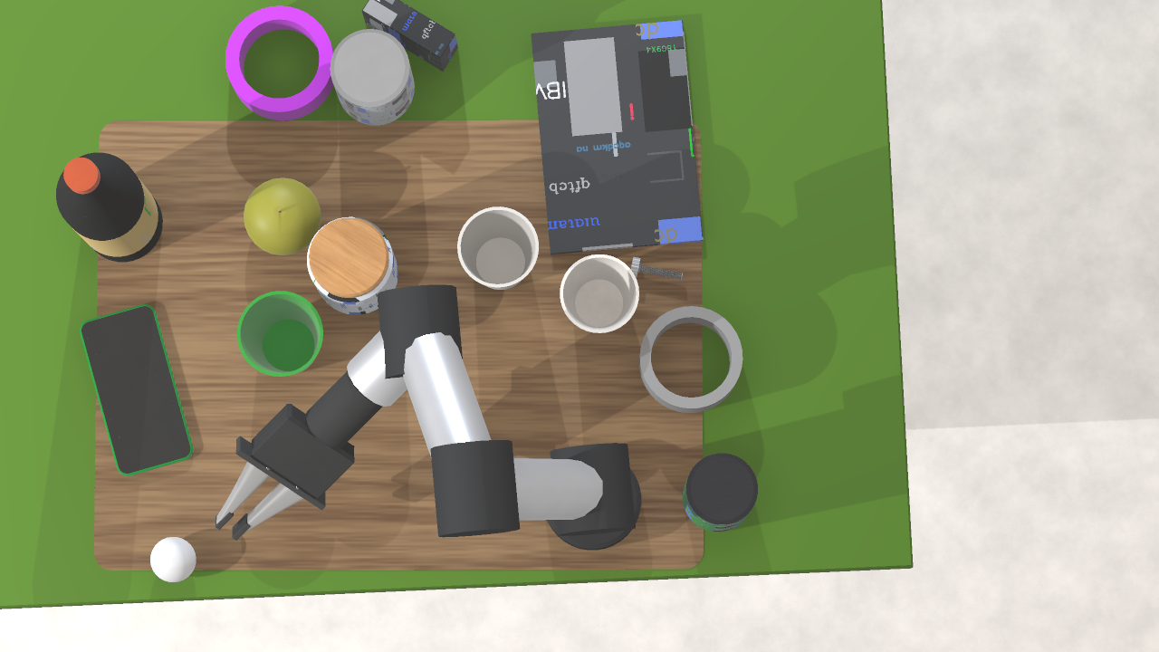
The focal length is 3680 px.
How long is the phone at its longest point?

15 cm.

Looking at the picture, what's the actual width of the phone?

7 cm.

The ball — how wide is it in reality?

4 cm.

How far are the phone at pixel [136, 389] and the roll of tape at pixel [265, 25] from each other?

37 cm.

